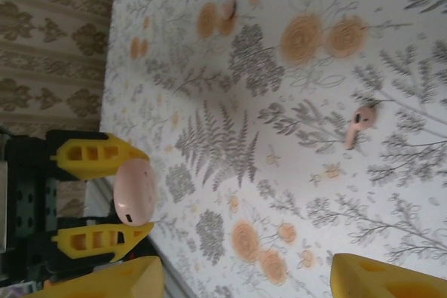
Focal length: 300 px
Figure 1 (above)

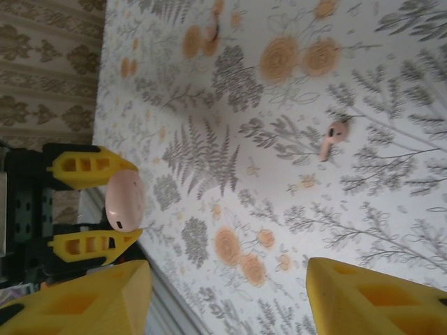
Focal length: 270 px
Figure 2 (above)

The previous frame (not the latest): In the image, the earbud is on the right.
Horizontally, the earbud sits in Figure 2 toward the right.
